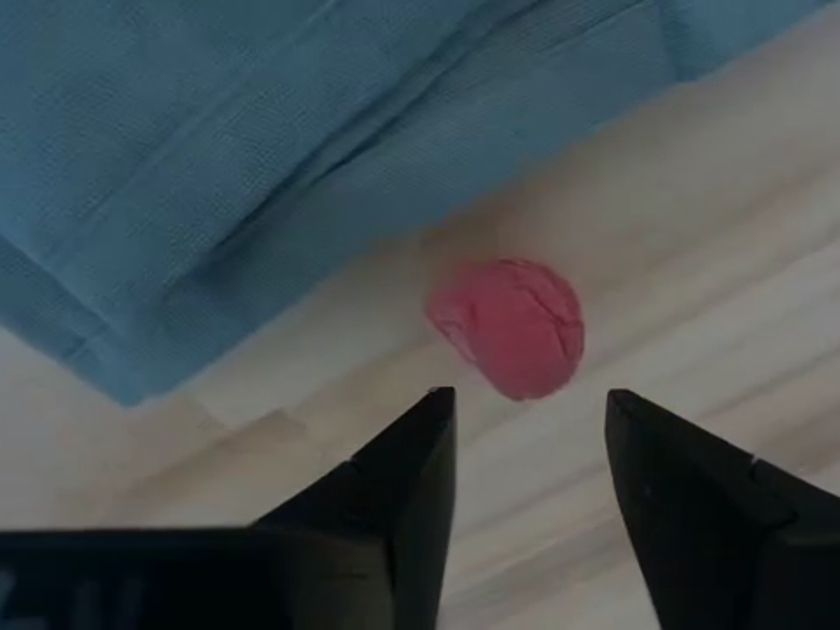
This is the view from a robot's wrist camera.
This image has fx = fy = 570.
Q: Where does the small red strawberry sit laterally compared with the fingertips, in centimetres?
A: 0.5 cm left
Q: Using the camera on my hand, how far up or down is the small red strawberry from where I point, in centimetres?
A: 2.1 cm up
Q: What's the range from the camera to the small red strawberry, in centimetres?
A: about 9.8 cm
